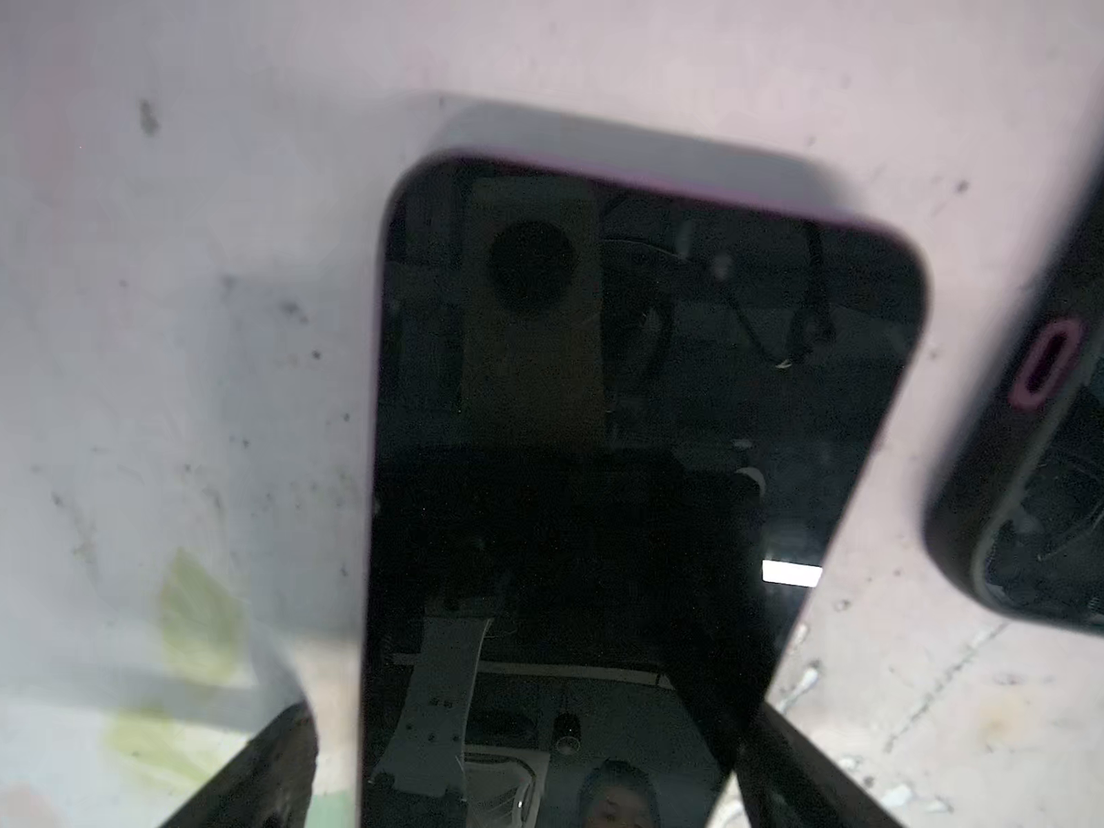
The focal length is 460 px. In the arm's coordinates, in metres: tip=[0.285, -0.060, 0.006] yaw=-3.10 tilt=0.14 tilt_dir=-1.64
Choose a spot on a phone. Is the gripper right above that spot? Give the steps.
Phone: at (1065, 519)
Going straight down, the gripper lands at: (516, 722)
Gap right in the image ≈ 0.083 m
Gap up in the image ≈ 0.047 m
Image right, in the arm's axes = (cos(yaw), sin(yaw)) = (cos(-3.10), sin(-3.10)) = (-0.999, -0.042)
Image up, in the arm's axes = (-sin(yaw), cos(yaw)) = (0.042, -0.999)
Move = gap right × image right + gap up × image up = 0.083 × (-0.999, -0.042) + 0.047 × (0.042, -0.999) = (-0.081, -0.050) m
Target = tip + move = (0.285, -0.060) + (-0.081, -0.050) = (0.204, -0.110) m
Distance to move = √((-0.081)² + (-0.050)²) = 0.095 m
Lined up (within 0.02 m)? 0.095 ≥ 0.02, so no
